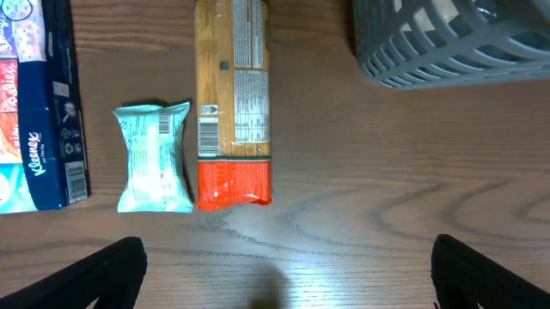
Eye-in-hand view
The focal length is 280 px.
Pixel (56, 62) is how far from the camera? Give it in cm. -> roughly 29.7cm
What distance is there between pixel (437, 113) and pixel (56, 62)? Give it in cm. -> roughly 44.5cm
Give me the range from the camera to pixel (437, 113). Give it in cm. -> roughly 34.8cm
Depth reading at pixel (531, 208)? Give it in cm. -> roughly 35.8cm
Calculate the distance from pixel (531, 208) to pixel (400, 107). Give it in cm. -> roughly 21.8cm
How far off is pixel (58, 148) from whoever took this picture? Give it in cm. -> roughly 29.2cm
